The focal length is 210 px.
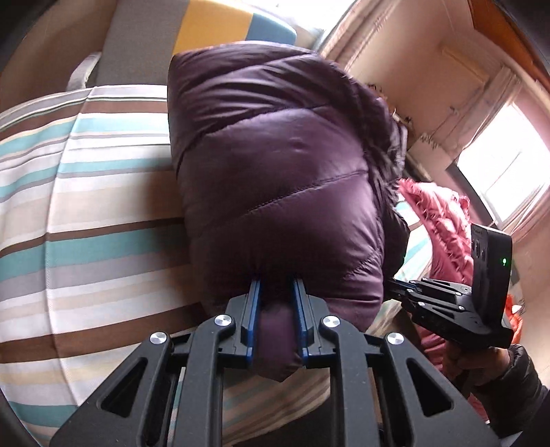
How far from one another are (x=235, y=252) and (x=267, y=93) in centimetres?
10.2

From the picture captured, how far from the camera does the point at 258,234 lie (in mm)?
106

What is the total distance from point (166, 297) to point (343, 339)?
0.117m

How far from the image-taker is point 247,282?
0.110m

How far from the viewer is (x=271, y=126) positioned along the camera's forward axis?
112mm

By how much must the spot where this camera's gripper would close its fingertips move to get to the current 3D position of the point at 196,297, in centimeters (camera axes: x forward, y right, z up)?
(0.7, -5.4, -1.3)

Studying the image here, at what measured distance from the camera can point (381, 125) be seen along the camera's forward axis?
14.9cm

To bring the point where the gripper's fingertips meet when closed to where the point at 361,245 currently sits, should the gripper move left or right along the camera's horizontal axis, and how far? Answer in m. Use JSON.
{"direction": "right", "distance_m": 0.050}

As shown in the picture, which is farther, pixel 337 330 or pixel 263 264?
pixel 263 264

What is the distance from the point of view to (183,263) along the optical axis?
0.483 ft

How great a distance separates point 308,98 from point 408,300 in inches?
8.93

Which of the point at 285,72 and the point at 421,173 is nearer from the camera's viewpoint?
the point at 285,72

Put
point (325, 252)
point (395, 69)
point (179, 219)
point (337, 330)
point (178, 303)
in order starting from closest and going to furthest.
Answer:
point (337, 330), point (325, 252), point (178, 303), point (179, 219), point (395, 69)

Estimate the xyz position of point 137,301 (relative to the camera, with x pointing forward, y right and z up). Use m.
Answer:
(0.114, -0.091, -0.048)

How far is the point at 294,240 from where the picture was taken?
0.348ft

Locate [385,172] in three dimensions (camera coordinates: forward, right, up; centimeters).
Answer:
(15.6, 9.4, 4.8)

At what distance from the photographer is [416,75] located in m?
1.712

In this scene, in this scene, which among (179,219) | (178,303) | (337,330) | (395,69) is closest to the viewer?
(337,330)

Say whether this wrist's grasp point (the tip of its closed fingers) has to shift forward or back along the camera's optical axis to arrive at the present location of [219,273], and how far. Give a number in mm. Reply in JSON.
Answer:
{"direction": "back", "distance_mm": 21}

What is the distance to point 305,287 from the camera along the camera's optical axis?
108 mm

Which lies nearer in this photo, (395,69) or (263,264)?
(263,264)

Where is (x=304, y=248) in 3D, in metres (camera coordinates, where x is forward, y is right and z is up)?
(0.106, 0.016, -0.010)

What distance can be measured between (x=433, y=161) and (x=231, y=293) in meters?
3.038

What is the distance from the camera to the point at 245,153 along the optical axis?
10.7 centimetres

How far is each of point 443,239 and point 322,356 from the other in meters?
1.195

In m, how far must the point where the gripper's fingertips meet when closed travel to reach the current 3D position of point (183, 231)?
0.087

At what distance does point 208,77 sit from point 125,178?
119 millimetres
